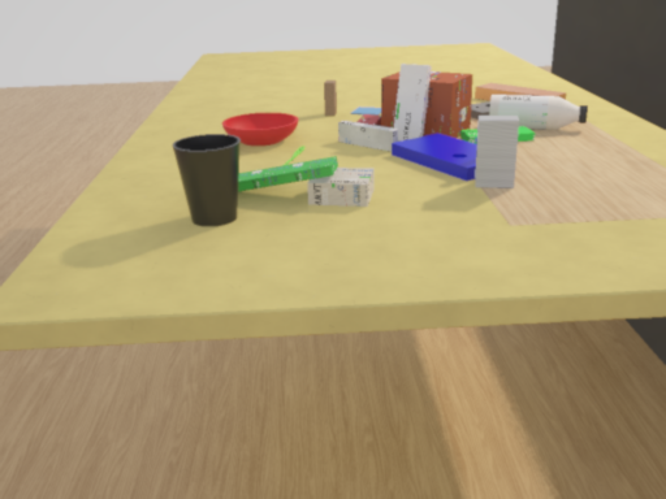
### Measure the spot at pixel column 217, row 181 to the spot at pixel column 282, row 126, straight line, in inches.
14 inches

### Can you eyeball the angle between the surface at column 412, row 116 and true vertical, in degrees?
15°

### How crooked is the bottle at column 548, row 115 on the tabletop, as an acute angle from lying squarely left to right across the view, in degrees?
17°

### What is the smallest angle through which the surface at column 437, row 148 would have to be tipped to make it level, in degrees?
0°

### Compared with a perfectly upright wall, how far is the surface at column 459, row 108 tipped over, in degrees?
0°

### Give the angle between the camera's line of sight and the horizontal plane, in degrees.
24°

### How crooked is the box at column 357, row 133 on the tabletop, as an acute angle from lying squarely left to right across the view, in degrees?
40°

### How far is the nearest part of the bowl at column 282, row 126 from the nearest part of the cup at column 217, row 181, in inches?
11 inches

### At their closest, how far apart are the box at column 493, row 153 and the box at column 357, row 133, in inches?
7 inches

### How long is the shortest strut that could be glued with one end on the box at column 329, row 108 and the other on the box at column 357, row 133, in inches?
7 inches

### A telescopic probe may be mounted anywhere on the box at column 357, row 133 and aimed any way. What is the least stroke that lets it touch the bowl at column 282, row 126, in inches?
3 inches

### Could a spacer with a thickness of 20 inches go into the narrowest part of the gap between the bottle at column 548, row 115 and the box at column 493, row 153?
no

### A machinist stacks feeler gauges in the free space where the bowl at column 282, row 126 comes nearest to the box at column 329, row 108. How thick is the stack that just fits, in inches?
6 inches

